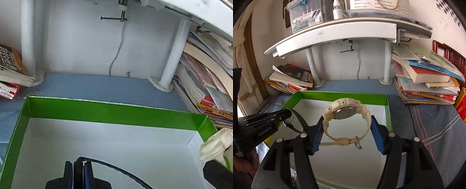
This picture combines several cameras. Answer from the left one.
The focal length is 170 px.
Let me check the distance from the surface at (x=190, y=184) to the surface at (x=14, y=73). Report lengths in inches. 13 in
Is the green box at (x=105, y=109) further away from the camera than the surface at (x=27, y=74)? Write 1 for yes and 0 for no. 0
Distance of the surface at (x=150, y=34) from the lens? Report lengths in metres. 0.44 m
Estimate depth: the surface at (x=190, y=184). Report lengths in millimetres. 219 mm
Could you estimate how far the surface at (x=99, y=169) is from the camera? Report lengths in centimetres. 21 cm
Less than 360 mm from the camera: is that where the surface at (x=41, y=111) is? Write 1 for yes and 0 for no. 1
